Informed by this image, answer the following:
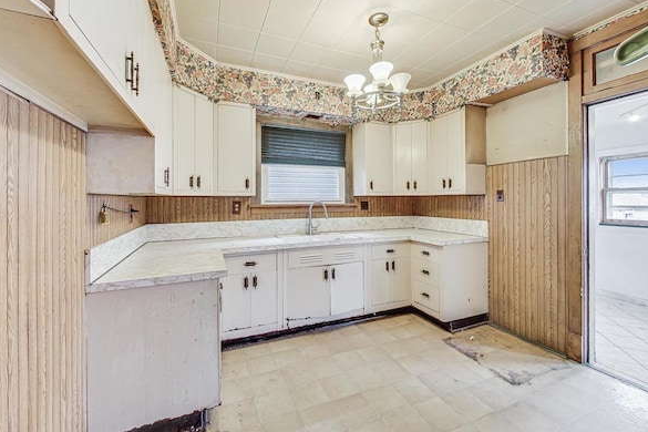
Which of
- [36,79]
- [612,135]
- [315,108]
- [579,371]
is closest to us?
[36,79]

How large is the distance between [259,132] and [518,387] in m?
3.16

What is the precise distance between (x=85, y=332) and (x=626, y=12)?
3.91 m

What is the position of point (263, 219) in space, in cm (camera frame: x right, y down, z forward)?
(-69, 4, 316)

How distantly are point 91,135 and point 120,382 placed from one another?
134 centimetres

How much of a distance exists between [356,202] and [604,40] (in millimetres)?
2506

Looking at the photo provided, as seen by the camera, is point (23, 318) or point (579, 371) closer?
point (23, 318)

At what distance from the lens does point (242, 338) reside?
2543mm

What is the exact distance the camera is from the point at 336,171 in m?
3.59

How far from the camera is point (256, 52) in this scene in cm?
249

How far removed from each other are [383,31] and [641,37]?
1506 millimetres

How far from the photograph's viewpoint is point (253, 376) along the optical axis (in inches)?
83.5

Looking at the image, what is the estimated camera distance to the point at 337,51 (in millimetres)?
2506

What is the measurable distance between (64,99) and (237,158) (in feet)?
5.52

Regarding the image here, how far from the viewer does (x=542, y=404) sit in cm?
187

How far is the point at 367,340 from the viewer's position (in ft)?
8.73

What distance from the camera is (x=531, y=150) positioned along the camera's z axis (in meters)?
2.65

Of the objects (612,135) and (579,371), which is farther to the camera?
(612,135)

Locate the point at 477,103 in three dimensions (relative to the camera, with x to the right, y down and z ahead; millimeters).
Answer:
(1570, -1160, 2948)

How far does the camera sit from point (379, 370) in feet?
7.28

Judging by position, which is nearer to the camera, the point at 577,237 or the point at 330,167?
the point at 577,237

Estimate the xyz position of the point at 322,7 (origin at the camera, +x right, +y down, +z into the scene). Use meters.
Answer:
(-0.01, -1.44, 1.91)

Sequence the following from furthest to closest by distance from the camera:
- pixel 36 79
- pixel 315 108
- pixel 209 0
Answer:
1. pixel 315 108
2. pixel 209 0
3. pixel 36 79
